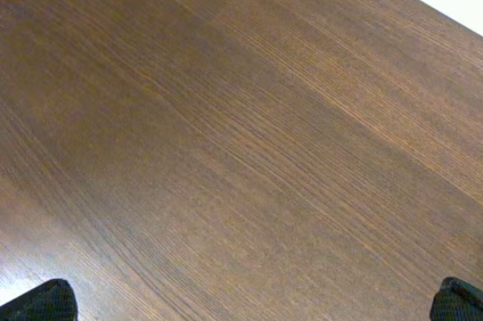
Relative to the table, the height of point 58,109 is 0 mm.
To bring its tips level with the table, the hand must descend 284 mm.
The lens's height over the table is 382 mm.
